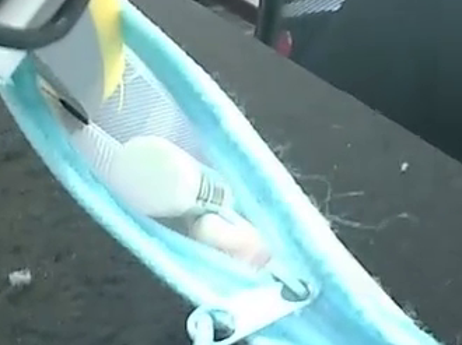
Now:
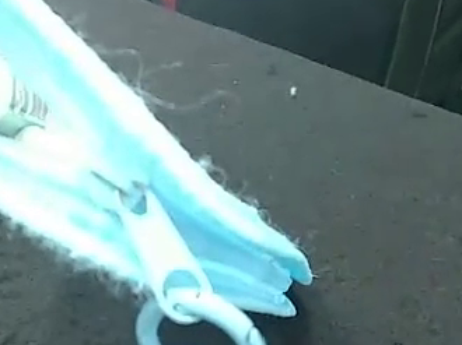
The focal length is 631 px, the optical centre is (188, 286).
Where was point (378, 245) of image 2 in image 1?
out of view
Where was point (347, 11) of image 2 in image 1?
[459, 102]
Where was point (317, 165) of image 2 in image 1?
[418, 242]
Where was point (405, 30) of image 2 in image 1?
out of view
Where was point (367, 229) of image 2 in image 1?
[459, 315]
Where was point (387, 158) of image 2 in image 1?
out of view
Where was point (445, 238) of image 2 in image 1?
out of view
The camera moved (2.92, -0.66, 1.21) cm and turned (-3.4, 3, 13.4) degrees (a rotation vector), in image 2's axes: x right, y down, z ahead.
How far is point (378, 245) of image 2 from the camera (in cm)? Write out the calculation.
In image 1: out of view, so can't triangulate
Depth ≈ 31.4 cm
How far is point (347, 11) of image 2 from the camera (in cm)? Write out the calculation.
In image 1: (459, 102)
Lens distortion: small
Corrected for the turn = (459, 102) rotated by (3.4, -3, -13.4) degrees = (372, 10)
Disparity in x = 372 - 347 = 25 px
Pixels from centre = 372 - 188 = 184 px
Depth = (focal length · move right - pixels from centre · move ahead) / disparity = (631 · 2.92 - 184 · 1.21) / 25 = (1842.52 - 222.64) / 25 = 1619.88 / 25 = 64.8 cm
